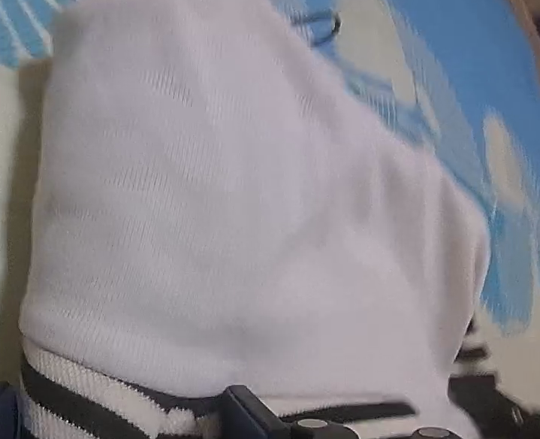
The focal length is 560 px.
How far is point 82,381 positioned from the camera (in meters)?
0.13

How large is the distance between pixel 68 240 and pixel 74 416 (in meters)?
0.05

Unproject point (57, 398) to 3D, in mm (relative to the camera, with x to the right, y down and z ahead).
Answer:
(-52, 45, 128)

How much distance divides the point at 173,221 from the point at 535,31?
1302 millimetres

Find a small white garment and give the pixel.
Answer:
(236, 208)

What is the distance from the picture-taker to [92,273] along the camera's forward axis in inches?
5.63

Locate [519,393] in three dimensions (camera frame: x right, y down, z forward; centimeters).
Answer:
(26.0, 16.4, 50.4)

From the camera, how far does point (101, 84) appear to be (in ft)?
0.52

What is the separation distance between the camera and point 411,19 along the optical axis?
57.4cm

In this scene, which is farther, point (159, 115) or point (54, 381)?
point (159, 115)

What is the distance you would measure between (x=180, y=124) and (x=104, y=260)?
0.05 meters

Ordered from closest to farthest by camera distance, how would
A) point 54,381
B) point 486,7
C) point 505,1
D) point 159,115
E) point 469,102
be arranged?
point 54,381 → point 159,115 → point 469,102 → point 486,7 → point 505,1

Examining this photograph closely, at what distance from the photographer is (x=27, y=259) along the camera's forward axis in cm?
17.7

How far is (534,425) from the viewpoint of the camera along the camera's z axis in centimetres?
29.4

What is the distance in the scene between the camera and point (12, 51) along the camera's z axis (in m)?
0.20

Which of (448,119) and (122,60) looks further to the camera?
(448,119)

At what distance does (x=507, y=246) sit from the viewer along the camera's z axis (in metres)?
0.57

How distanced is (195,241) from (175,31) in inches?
2.68
